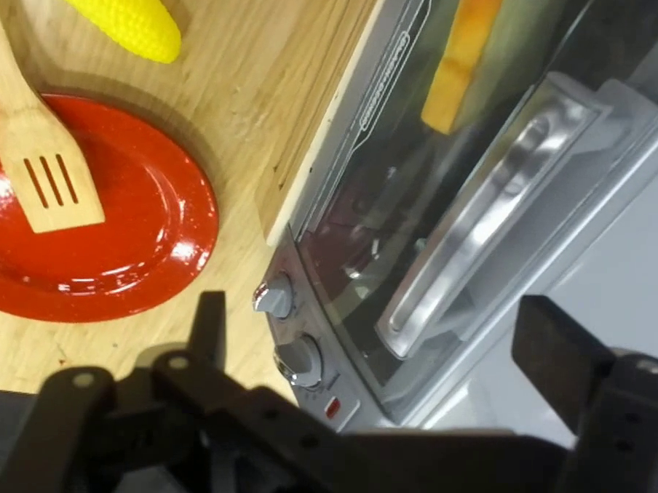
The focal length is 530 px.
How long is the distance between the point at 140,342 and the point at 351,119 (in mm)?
399

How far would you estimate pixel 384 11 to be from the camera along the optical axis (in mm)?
322

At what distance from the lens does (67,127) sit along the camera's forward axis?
0.38 metres

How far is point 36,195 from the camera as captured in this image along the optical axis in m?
0.39

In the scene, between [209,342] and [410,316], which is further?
[410,316]

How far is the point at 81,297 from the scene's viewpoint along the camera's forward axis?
0.51m

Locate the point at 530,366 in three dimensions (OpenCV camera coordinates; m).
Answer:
(0.057, 0.034, 0.158)

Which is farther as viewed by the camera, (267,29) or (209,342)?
(267,29)

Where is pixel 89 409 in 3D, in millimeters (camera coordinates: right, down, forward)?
(-44, 30, 95)

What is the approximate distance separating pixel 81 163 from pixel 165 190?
80 millimetres

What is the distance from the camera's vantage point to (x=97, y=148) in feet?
1.34

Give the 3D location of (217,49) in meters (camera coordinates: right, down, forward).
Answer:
(-0.082, -0.144, 0.384)

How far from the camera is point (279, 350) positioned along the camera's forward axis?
1.186ft

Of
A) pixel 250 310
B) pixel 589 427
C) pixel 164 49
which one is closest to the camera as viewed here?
pixel 589 427

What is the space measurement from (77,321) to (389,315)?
406mm

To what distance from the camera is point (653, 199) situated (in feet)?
0.69

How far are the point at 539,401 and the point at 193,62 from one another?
32.6 centimetres

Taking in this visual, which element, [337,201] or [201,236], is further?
[201,236]

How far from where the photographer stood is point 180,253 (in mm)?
499

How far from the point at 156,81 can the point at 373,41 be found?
0.17 meters

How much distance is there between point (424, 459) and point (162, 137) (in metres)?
0.36

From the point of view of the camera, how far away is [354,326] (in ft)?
1.11

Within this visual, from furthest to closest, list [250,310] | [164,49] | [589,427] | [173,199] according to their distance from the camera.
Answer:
[250,310]
[173,199]
[164,49]
[589,427]
